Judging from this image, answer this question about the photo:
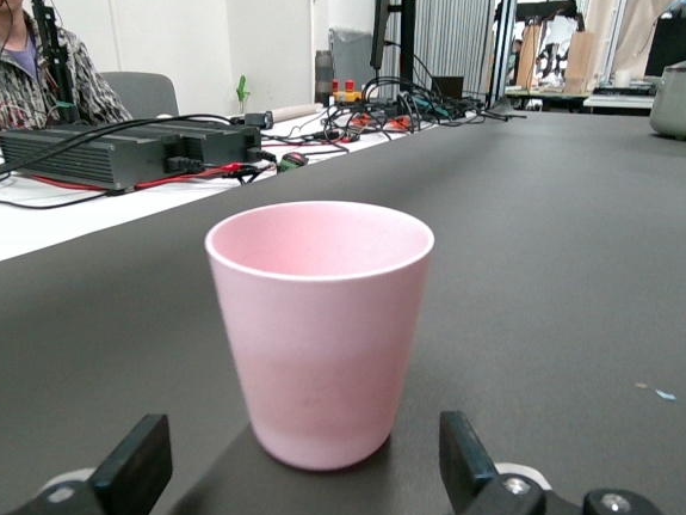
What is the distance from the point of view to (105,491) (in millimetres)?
111

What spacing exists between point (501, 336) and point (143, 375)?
0.608ft

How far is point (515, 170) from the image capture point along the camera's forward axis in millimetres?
676

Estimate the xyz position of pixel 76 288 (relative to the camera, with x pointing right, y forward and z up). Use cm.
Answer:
(-17.8, 30.5, -2.1)

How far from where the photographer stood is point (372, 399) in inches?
6.11

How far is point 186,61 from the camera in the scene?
255.2cm

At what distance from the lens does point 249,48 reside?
2777 millimetres

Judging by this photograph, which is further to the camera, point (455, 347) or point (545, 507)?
point (455, 347)

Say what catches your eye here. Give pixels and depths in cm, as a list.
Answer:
- pink cup (320, 331): 13.4 cm

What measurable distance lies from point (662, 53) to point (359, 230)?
123.54 inches

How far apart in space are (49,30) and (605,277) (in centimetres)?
115.4

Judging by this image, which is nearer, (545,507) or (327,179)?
(545,507)

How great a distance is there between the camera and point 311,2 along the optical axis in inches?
98.76

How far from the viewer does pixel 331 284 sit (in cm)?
12.7

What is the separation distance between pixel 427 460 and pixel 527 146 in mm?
832

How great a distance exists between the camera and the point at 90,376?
8.47 inches

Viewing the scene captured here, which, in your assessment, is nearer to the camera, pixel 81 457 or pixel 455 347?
pixel 81 457

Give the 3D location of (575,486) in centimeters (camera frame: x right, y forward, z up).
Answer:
(8.1, 15.8, -8.0)
